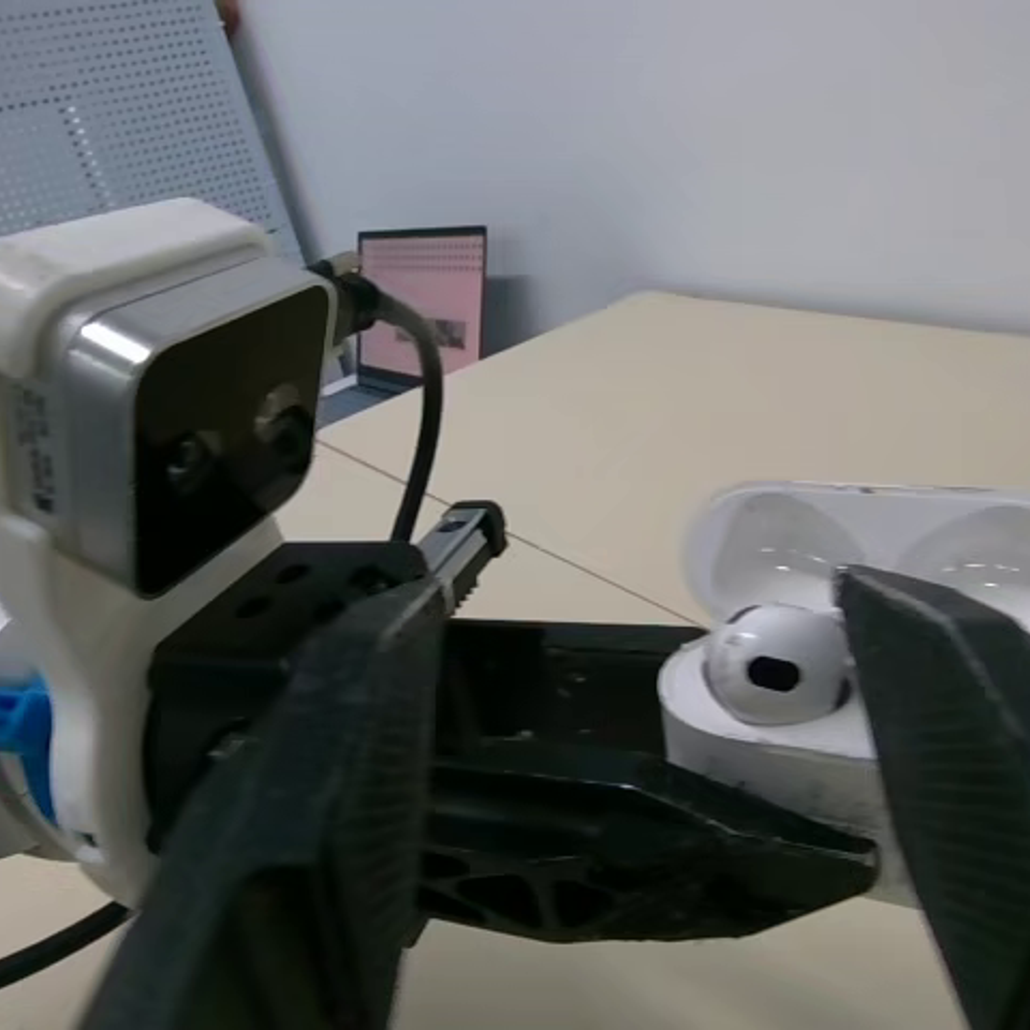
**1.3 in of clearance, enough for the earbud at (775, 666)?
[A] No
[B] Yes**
B

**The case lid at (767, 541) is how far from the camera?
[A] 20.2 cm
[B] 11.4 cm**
B

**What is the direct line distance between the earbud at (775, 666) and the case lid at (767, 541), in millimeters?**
19 mm

